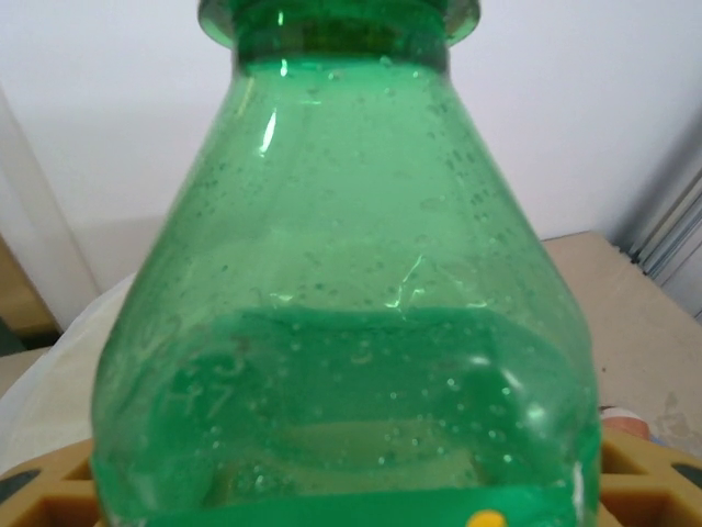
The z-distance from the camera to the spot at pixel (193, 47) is 37.9 cm.
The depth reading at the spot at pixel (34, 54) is 34.6 cm.
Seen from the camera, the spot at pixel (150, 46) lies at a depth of 36.7 cm.
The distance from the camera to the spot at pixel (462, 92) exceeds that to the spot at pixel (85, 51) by 15.0 cm.
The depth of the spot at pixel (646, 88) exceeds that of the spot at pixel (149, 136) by 17.6 cm.
